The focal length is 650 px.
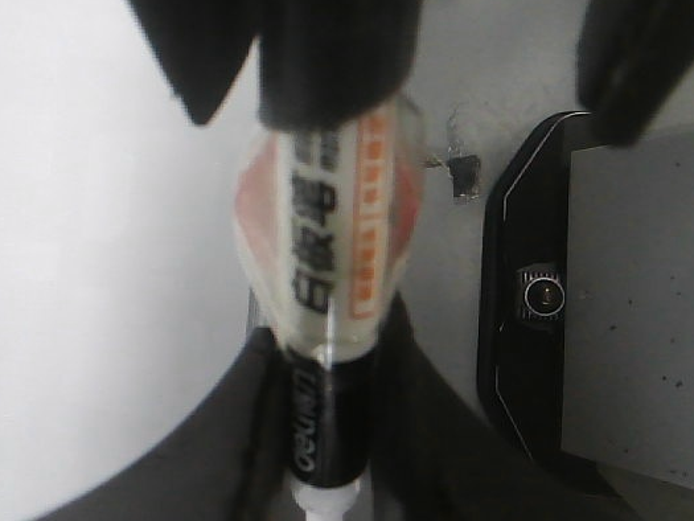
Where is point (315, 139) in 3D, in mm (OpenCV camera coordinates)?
(-4, -16, 85)

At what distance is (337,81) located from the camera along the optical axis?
0.08 metres

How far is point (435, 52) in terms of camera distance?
1034 millimetres

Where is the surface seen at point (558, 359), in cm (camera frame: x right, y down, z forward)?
(27.0, 12.5, 84.4)

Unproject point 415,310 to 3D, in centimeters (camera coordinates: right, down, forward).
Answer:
(10.7, 7.7, 102.0)

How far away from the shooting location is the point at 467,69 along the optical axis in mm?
1028

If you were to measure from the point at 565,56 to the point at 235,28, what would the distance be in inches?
41.01

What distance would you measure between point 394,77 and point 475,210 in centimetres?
95.3

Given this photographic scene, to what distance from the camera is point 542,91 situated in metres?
1.02

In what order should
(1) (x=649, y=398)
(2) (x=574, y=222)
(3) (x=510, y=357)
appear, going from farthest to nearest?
(3) (x=510, y=357)
(2) (x=574, y=222)
(1) (x=649, y=398)

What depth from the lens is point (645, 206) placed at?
2.172 feet

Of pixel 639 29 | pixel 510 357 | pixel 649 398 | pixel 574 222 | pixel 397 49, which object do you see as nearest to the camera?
pixel 639 29

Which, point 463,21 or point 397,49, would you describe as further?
point 463,21

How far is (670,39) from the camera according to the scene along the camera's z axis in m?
0.06

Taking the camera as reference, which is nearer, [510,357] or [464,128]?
[510,357]

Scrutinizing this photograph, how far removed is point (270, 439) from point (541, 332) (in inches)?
32.09

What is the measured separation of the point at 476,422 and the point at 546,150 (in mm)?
859

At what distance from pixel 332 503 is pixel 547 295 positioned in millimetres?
761

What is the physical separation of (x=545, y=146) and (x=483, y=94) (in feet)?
0.58

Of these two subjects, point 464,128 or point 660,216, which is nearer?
point 660,216

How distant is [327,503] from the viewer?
0.12 m

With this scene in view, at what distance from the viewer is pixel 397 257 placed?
0.11 meters

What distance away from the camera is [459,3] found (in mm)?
1034
